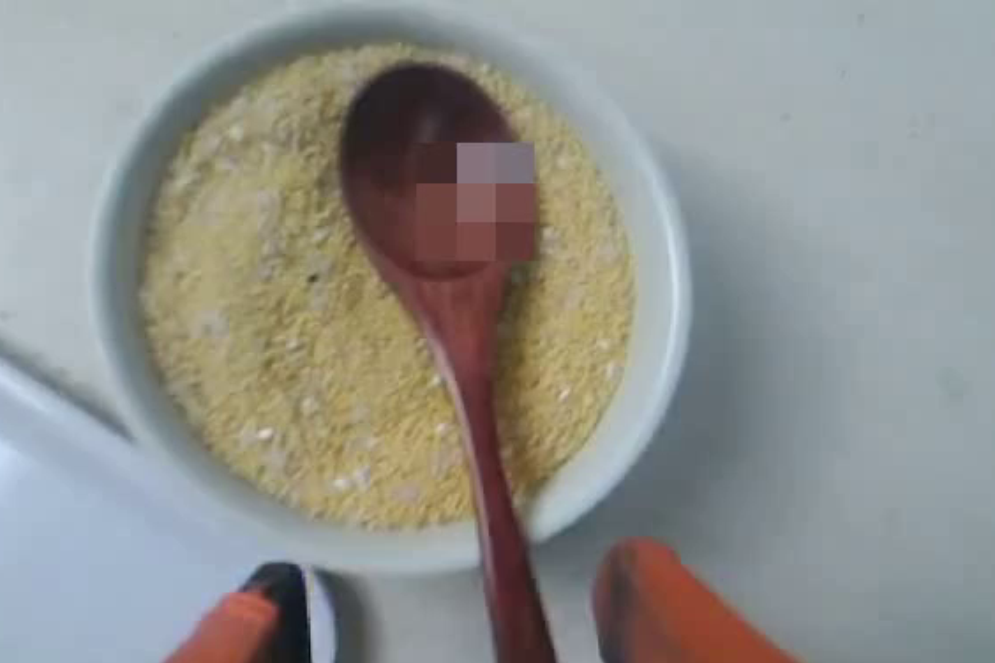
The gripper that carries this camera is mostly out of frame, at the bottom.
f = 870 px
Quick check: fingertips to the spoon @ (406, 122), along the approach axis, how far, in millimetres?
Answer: 98 mm
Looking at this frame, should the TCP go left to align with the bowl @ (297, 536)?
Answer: Yes
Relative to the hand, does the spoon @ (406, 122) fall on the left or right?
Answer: Left
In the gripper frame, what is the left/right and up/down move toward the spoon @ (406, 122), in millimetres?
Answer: 11 mm to the left, 61 mm up
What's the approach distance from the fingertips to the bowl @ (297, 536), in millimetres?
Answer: 57 mm
